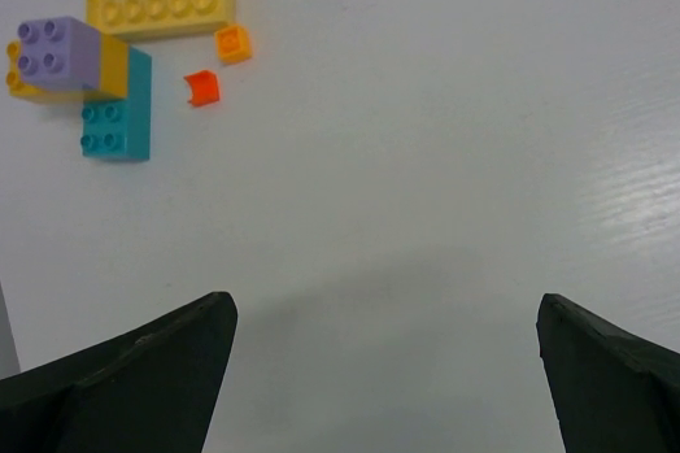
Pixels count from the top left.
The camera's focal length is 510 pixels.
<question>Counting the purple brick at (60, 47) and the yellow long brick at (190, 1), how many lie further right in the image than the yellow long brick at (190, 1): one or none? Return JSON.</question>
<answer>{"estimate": "none"}</answer>
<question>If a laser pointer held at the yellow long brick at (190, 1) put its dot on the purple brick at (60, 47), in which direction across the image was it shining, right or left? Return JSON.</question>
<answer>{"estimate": "left"}</answer>
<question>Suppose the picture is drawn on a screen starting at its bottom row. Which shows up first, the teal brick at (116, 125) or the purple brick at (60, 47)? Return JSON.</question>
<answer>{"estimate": "the teal brick"}</answer>
